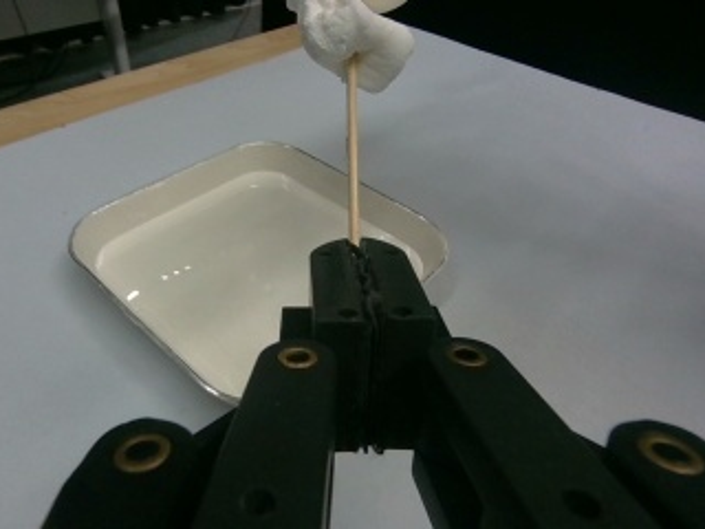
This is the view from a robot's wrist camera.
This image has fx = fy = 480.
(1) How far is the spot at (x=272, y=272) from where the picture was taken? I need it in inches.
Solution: 9.7 inches
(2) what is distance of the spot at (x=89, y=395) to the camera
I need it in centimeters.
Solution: 18.5 centimeters
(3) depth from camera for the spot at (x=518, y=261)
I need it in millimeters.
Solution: 281 millimeters
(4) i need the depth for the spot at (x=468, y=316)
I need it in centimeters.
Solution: 24.5 centimeters
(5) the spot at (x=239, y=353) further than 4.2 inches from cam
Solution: Yes
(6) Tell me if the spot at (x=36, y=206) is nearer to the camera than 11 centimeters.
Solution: No
